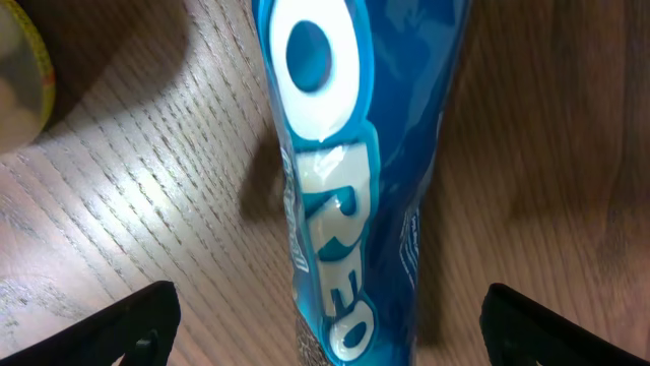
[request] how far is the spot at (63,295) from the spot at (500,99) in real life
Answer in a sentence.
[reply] Taking depth into account, the spot at (500,99) and the spot at (63,295) are 17.5 centimeters apart.
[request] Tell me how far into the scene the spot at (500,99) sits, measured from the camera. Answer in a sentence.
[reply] The camera is separated from the spot at (500,99) by 9.9 centimeters.
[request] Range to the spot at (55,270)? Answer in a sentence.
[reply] The distance from the camera to the spot at (55,270) is 12.5 centimeters.
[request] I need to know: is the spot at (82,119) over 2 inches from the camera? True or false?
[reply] True.
